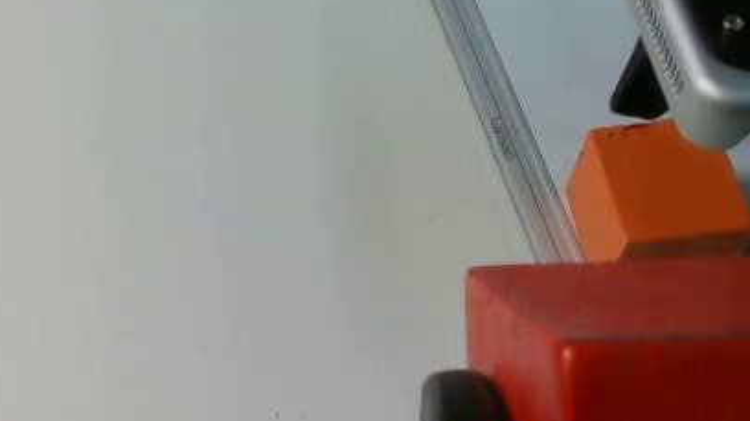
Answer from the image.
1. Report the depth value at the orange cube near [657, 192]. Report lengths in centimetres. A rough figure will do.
42cm
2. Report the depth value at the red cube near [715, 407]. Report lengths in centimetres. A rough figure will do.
9cm
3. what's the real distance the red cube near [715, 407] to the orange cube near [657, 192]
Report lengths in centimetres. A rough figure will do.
34cm
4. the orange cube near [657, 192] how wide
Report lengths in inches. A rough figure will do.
3in
